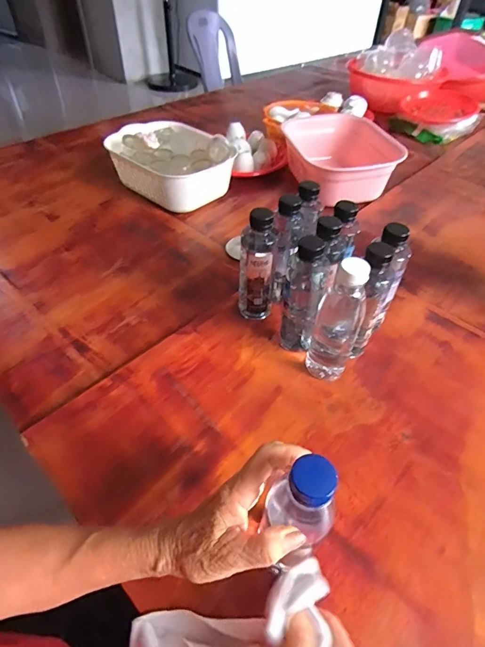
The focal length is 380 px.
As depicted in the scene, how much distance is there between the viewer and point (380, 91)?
1358 mm

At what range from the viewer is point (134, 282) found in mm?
688

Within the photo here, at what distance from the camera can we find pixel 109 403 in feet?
1.625

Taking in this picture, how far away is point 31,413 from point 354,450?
41.0cm

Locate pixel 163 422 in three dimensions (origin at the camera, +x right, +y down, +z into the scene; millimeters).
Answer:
(-99, 124, 479)

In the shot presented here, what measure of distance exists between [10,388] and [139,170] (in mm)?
516

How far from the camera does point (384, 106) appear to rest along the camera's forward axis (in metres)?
1.386

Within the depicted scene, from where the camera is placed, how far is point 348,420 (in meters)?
0.491

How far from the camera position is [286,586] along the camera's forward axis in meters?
0.303

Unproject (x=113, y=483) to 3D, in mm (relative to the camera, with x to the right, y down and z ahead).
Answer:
(-144, 178, 426)

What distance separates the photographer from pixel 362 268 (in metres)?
0.421

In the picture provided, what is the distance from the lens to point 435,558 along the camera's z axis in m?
0.386

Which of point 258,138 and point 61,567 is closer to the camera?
point 61,567

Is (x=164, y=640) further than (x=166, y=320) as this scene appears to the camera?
No

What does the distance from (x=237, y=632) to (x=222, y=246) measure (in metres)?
0.619

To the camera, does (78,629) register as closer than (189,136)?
Yes

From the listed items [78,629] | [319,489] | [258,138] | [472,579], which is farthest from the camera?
[258,138]

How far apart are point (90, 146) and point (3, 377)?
0.818 meters

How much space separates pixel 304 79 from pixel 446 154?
2.970 ft

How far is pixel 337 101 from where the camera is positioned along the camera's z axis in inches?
50.22

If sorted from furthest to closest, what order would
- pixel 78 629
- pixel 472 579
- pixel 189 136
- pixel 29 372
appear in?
pixel 189 136 → pixel 29 372 → pixel 78 629 → pixel 472 579

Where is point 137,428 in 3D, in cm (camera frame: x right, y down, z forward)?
(-13.0, 13.0, 47.2)

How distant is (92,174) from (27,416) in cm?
72.1
